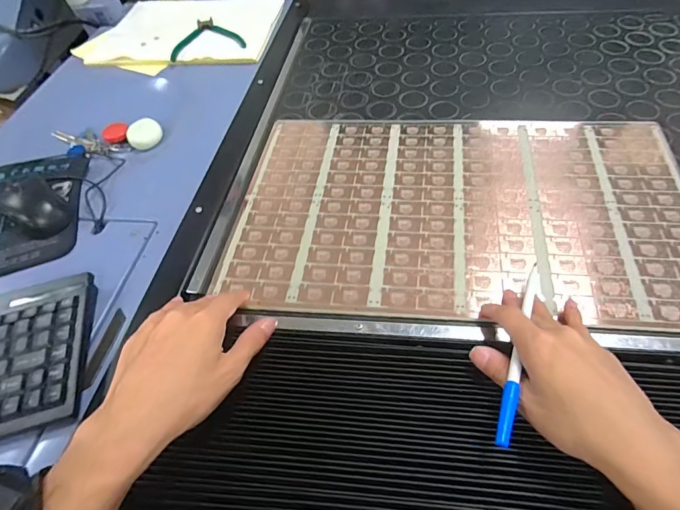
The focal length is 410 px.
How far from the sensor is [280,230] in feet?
1.583

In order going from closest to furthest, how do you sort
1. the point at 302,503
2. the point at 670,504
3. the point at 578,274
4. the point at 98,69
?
the point at 670,504
the point at 302,503
the point at 578,274
the point at 98,69

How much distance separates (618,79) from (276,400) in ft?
2.029

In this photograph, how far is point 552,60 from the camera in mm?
605

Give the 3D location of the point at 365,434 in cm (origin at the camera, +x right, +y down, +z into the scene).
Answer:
(2.4, 15.9, 36.6)

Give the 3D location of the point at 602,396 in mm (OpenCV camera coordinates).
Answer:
(172, 92, 252)

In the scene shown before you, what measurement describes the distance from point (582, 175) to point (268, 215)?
1.232 feet

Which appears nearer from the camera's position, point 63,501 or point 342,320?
point 63,501

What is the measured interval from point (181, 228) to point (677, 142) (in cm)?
61.2

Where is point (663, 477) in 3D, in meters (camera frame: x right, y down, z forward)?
(0.184, 0.127, 0.215)

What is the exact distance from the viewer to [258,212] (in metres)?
0.503

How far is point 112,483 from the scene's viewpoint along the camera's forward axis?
0.915 ft

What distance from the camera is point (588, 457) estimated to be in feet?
0.812

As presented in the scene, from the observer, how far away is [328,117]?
0.598 metres

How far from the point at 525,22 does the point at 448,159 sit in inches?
14.86

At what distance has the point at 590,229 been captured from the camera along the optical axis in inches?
16.36

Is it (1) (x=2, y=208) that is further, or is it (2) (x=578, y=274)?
(1) (x=2, y=208)

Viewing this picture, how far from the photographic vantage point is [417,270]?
1.384 ft

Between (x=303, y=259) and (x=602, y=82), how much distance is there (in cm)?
49.7

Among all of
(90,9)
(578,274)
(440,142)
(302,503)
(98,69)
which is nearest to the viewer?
(302,503)

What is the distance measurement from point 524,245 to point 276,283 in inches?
10.45

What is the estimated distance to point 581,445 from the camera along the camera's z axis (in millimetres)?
251

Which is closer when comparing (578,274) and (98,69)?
(578,274)
